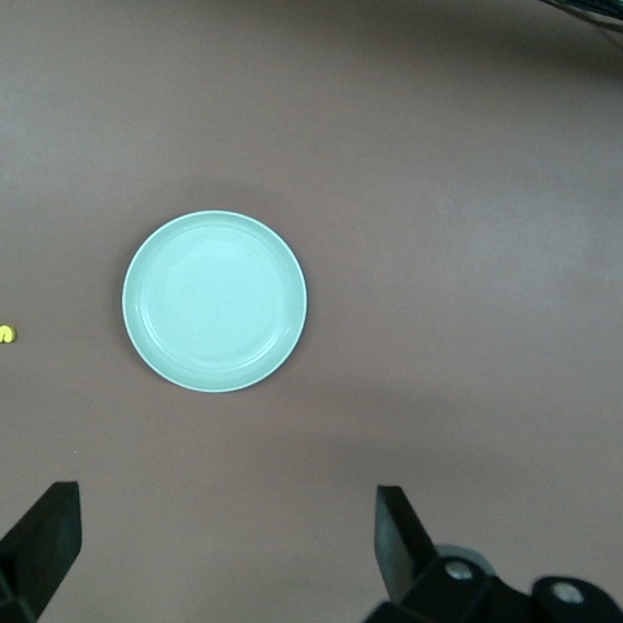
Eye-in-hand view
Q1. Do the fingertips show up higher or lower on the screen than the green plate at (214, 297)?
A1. Lower.

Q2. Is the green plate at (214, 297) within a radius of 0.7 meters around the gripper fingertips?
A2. Yes.

